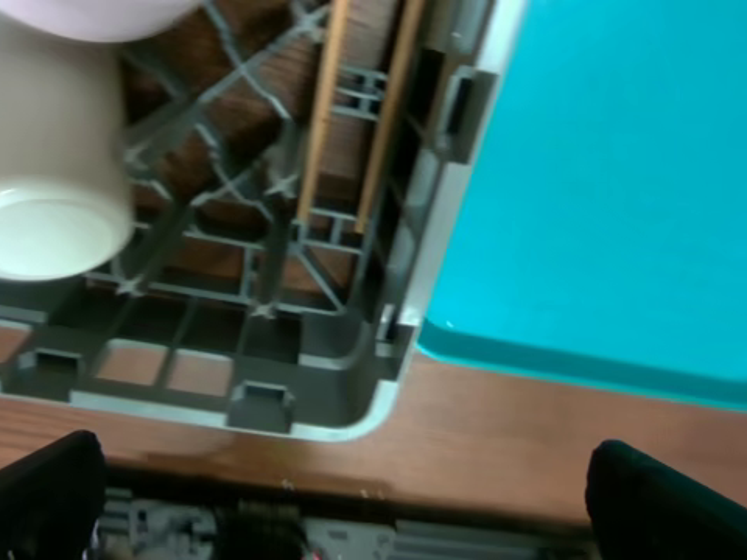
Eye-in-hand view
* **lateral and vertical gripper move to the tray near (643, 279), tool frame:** right by 7.0 inches, down by 2.4 inches
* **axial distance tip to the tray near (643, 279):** 8.0 inches
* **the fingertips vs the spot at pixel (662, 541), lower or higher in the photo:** higher
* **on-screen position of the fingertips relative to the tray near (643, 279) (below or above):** below
